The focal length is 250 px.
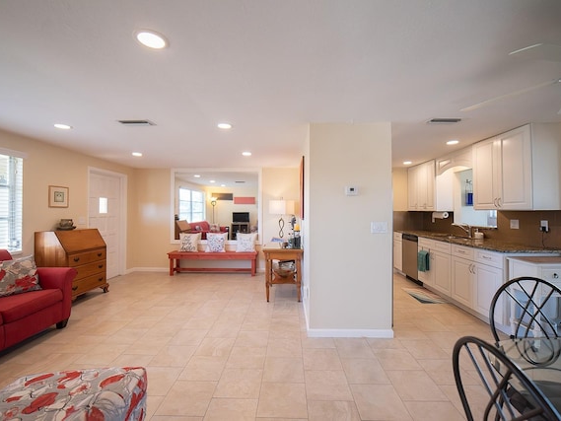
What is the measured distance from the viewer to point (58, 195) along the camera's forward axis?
3.91 m

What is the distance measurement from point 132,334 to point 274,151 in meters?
3.04

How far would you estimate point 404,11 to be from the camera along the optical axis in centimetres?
117

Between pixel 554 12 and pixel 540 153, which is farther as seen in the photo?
pixel 540 153

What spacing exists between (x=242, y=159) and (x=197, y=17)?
341 cm

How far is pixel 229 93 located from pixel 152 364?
2.44m

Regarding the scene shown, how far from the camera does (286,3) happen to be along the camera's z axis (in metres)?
1.16

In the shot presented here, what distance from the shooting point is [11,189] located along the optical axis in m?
3.33

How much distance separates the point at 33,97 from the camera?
222 centimetres

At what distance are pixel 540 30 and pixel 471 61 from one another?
317mm

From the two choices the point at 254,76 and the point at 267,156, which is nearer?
the point at 254,76

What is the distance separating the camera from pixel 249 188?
1083 centimetres

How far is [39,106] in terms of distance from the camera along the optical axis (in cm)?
242

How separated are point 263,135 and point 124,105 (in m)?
1.48

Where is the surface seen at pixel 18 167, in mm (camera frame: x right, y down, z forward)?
(-3420, -567, 3376)

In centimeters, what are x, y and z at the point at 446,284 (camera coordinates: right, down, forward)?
(244, 109, 350)

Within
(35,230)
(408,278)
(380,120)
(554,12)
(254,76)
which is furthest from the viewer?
(408,278)

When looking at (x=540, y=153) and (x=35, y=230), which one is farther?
(x=35, y=230)

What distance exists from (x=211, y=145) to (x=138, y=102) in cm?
148

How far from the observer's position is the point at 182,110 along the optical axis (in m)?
2.44

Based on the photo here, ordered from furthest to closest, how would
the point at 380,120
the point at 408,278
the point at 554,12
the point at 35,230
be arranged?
the point at 408,278, the point at 35,230, the point at 380,120, the point at 554,12

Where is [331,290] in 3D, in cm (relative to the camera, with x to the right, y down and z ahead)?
(57, 87, 266)

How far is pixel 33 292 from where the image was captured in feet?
9.30
